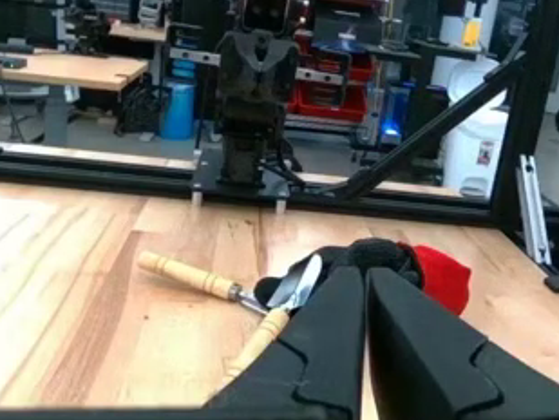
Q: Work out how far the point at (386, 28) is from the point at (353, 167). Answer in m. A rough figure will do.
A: 1.27 metres.
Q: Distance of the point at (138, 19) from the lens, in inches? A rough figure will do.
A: 198 inches.
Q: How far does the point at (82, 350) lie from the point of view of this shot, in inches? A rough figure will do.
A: 17 inches.
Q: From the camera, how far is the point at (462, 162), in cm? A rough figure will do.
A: 393 centimetres.
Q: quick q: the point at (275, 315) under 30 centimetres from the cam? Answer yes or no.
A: No.
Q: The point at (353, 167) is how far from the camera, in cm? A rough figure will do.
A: 439 centimetres.
